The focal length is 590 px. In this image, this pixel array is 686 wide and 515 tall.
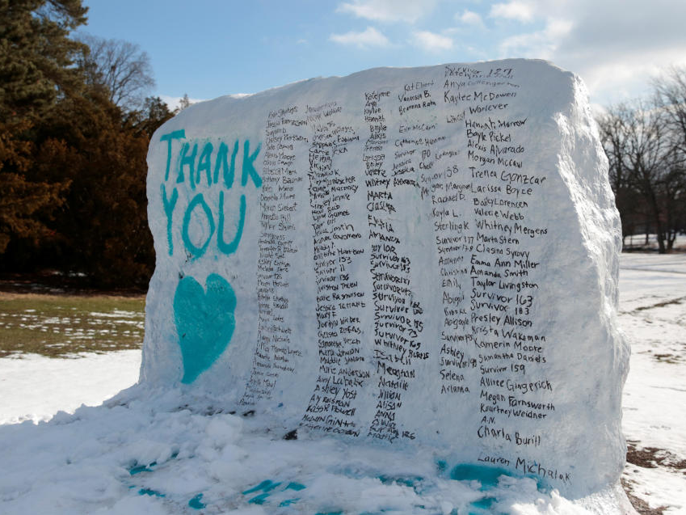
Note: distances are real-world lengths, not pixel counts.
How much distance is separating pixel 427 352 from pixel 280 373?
1225mm

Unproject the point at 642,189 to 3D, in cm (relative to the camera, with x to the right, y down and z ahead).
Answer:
(1892, -429, 3664)

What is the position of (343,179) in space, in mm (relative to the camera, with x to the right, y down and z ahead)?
(1, -559, 4201)

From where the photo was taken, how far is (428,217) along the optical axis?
149 inches

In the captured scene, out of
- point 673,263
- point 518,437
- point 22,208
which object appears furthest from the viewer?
point 673,263

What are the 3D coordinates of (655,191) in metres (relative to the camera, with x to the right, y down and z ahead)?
(20.56, -4.36, 38.16)

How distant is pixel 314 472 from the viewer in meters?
3.34

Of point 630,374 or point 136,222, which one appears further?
point 136,222

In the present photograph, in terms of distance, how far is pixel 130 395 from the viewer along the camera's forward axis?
4977 mm

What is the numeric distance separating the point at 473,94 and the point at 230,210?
2.21 m

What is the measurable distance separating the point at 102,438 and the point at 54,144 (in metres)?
15.2

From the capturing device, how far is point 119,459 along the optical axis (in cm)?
364

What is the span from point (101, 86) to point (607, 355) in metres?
32.9

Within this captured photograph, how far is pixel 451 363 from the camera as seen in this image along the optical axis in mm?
3582

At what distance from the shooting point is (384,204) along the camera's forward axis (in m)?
3.97

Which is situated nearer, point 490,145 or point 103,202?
point 490,145

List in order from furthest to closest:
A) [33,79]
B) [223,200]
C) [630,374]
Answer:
[33,79] > [630,374] > [223,200]

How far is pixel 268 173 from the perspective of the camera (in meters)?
4.67

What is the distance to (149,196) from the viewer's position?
18.3 ft

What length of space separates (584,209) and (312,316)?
1972mm

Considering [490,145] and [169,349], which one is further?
[169,349]

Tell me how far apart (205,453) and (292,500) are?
31.0 inches

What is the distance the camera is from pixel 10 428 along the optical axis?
14.1ft
